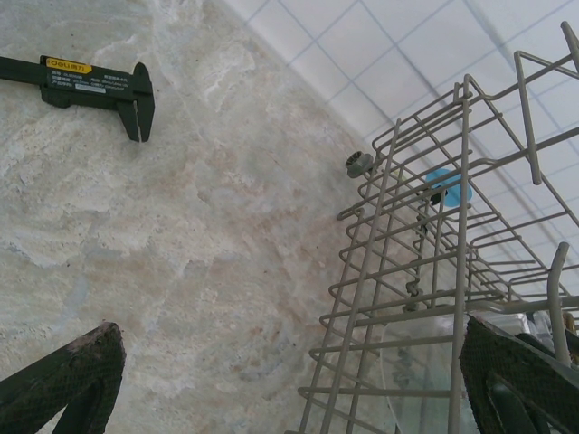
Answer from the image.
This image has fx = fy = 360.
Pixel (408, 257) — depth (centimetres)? About 47.6 centimetres
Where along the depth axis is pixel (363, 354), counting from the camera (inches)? About 13.7 inches
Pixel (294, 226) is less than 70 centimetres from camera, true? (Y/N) Y
